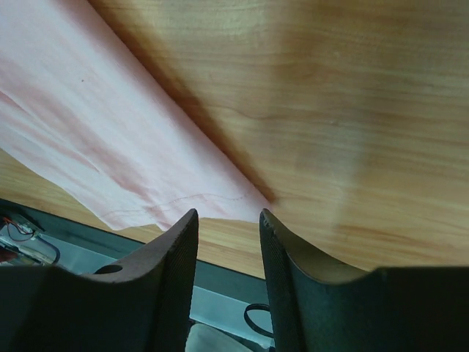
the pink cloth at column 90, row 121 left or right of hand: left
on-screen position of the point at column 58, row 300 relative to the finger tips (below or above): below
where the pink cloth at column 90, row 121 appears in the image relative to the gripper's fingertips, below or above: above
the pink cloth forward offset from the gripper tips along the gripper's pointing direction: 6.5 centimetres
